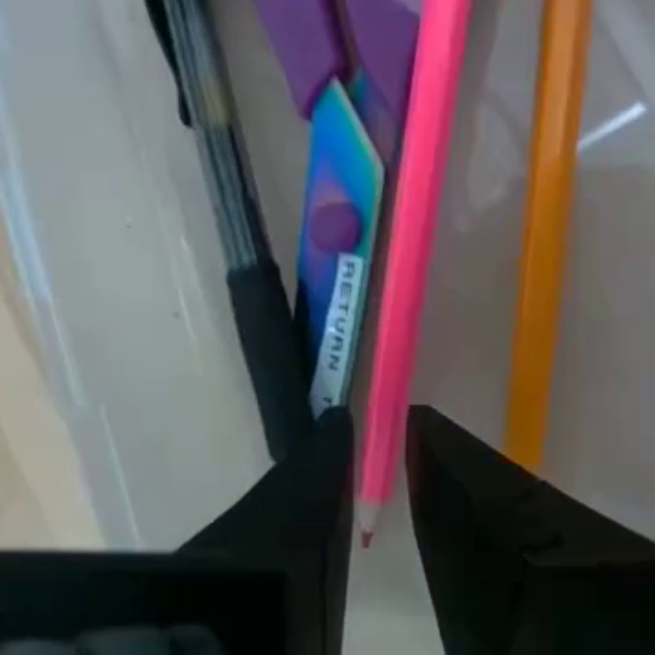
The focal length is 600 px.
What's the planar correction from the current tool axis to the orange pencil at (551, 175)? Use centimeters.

2.9 cm right / 4.4 cm up.

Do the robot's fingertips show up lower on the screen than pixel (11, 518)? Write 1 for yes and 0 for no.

0.

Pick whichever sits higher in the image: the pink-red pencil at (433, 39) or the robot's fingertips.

The pink-red pencil at (433, 39).

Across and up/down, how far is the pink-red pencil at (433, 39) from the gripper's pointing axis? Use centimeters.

0.8 cm right / 6.6 cm up.

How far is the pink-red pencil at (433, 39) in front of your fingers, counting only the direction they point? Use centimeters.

1.2 cm.

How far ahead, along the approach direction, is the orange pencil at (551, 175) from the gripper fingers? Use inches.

0.3 in.

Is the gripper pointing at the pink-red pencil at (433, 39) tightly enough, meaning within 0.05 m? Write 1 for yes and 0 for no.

0

